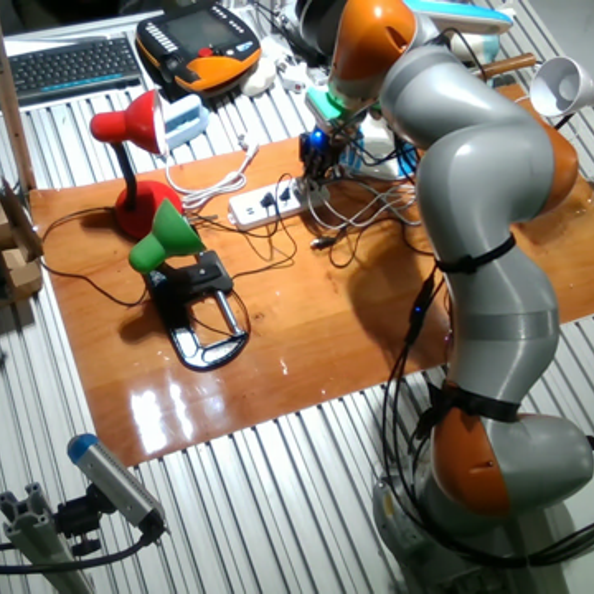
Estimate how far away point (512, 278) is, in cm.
94.3
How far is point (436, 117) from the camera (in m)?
1.061
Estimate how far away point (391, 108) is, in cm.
111.3
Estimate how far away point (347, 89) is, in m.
1.303
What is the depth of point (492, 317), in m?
0.957
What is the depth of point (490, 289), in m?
0.952
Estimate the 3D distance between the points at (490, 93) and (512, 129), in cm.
10.9
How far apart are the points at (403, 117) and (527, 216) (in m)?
0.237
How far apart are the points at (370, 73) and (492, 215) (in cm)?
43.2
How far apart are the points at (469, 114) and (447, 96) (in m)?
0.040
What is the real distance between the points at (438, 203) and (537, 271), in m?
0.155
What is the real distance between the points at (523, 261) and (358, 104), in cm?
50.1
